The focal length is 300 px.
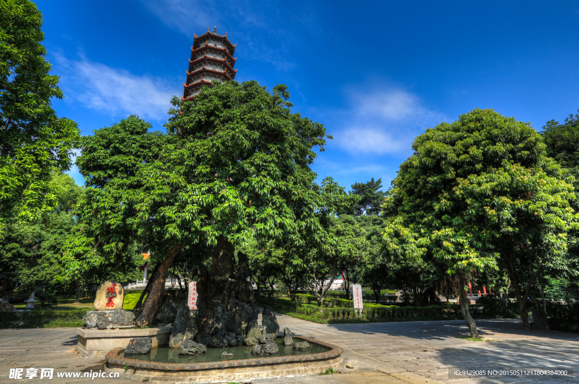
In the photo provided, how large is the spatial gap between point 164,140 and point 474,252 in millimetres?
13228

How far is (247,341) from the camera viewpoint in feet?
34.2

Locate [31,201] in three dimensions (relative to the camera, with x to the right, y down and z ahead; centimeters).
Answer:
(-1035, 40, 1187)

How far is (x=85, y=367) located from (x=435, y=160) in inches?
575

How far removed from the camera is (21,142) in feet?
42.0

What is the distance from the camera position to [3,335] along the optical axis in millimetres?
13195

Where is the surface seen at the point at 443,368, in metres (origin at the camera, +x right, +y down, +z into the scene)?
(4.24, 4.88, 8.17)

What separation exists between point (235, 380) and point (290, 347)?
10.5 ft

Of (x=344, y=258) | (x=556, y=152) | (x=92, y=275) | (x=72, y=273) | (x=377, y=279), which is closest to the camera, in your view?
(x=72, y=273)

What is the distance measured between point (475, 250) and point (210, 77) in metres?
43.5

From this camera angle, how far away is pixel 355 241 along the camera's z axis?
24.8 m

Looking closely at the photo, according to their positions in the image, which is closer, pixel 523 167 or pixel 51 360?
pixel 51 360

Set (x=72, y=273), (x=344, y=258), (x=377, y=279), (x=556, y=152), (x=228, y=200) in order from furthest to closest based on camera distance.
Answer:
(x=377, y=279) → (x=344, y=258) → (x=556, y=152) → (x=72, y=273) → (x=228, y=200)

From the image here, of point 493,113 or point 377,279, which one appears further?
point 377,279

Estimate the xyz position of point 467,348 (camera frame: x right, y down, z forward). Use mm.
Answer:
(6640, 5820, 11016)

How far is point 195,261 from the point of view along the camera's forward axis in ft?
48.5

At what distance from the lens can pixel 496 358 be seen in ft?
30.4

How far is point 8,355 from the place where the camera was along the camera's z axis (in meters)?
9.22

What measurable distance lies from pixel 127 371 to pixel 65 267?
5612mm

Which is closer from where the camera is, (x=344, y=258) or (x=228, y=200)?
(x=228, y=200)

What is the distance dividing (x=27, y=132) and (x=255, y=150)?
432 inches

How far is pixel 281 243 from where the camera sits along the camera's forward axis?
11.2m

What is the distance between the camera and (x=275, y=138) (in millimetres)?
10438
